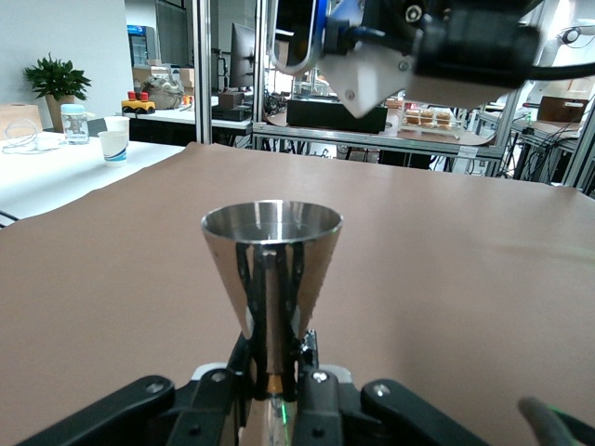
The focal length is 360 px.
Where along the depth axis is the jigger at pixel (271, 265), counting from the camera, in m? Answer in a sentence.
Along the camera's viewing axis, the jigger at pixel (271, 265) is 0.106 m out.
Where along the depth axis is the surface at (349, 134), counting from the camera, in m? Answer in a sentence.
Along the camera's viewing axis, the surface at (349, 134) is 1.699 m out.
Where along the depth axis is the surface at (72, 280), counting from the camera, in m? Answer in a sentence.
Along the camera's viewing axis, the surface at (72, 280) is 0.454 m out.
